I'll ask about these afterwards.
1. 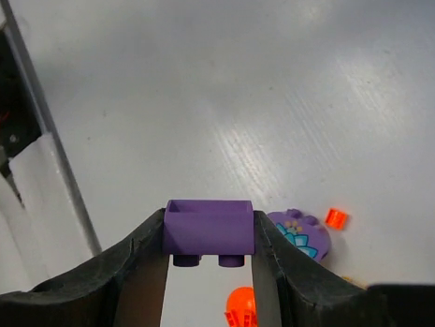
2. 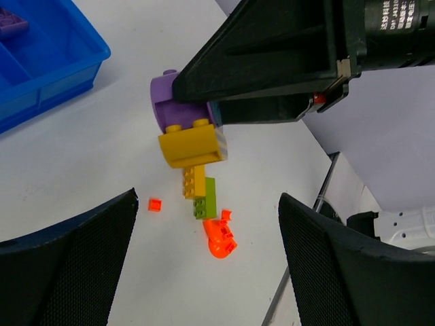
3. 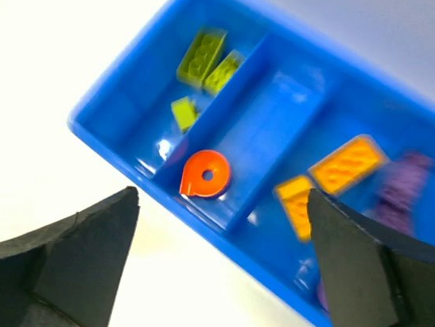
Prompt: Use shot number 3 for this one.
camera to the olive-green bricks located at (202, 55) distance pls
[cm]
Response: Maybe 33.3 cm.

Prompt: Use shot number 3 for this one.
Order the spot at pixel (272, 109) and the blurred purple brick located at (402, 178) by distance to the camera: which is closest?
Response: The blurred purple brick located at (402, 178) is the nearer one.

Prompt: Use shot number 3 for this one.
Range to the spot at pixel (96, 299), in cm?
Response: The camera is 11.1 cm from the spot at pixel (96, 299).

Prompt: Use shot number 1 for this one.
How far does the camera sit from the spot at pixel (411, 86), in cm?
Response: Roughly 31.6 cm from the viewpoint.

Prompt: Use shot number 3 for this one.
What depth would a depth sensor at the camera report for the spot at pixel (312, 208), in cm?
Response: 14.0 cm from the camera.

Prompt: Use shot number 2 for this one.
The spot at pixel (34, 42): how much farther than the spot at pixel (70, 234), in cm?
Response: Estimated 26.7 cm.

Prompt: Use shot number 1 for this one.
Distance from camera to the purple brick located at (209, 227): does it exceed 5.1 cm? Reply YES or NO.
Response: YES

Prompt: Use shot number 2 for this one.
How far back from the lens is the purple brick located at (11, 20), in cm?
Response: 31.3 cm, roughly.

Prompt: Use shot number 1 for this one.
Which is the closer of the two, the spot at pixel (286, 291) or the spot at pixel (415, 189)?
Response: The spot at pixel (286, 291), I think.

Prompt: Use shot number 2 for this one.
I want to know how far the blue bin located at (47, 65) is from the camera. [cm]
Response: 35.4 cm or so.

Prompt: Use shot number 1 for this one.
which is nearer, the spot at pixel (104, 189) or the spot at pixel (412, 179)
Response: It looks like the spot at pixel (412, 179) is nearer.

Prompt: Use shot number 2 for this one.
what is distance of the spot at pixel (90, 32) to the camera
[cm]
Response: I'd say 31.6 cm.

